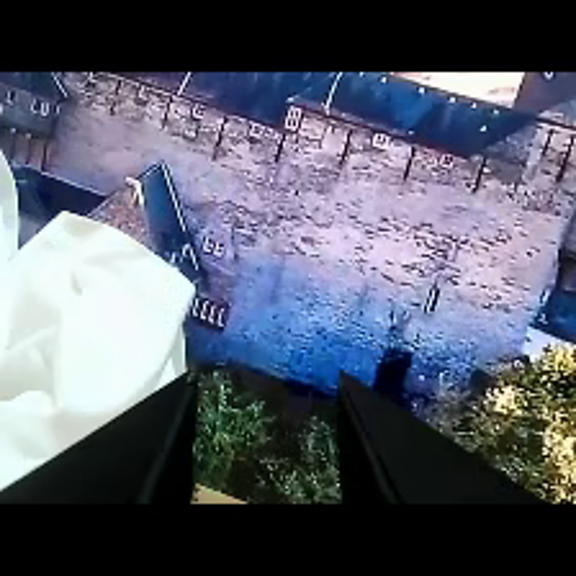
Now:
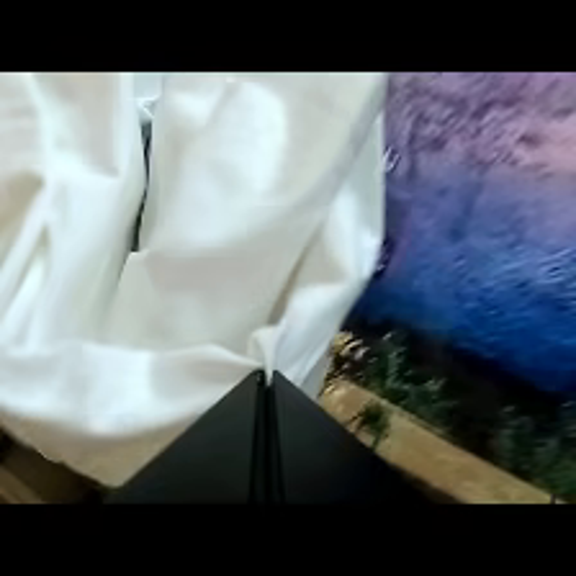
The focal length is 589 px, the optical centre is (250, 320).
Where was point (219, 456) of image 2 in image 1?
on the gripper
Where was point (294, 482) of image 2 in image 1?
on the gripper
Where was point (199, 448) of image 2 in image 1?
on the gripper
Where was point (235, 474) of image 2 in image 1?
on the gripper
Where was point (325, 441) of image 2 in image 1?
on the gripper
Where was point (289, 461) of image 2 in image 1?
on the gripper
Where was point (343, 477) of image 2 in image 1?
on the gripper
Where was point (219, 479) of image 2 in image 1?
on the gripper
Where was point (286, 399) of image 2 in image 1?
on the gripper
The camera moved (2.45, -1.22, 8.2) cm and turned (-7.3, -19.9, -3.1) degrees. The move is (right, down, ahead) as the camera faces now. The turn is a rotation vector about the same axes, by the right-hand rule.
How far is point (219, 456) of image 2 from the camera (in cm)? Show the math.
Match in image 1: it moves with the camera, so can't triangulate
Depth by eye: about 11.2 cm
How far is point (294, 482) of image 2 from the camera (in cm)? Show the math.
Match in image 1: it moves with the camera, so can't triangulate
Depth by eye: about 10.6 cm
